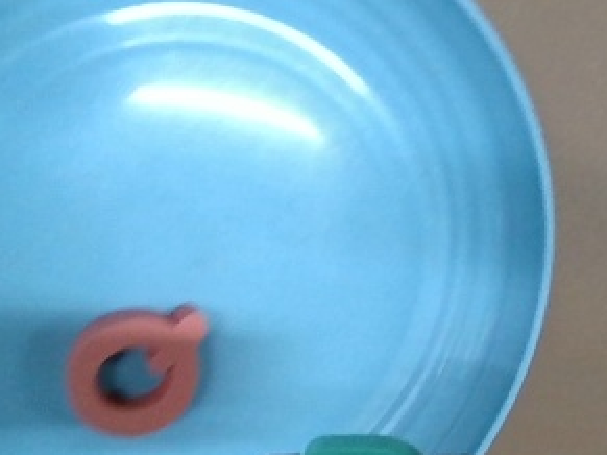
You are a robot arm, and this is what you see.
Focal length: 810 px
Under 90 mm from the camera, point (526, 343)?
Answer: No.
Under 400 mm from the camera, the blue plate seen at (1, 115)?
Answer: Yes.
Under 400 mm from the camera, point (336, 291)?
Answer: Yes.
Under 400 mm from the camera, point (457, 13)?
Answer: Yes.
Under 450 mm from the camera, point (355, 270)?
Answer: Yes.
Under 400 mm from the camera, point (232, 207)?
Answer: Yes.
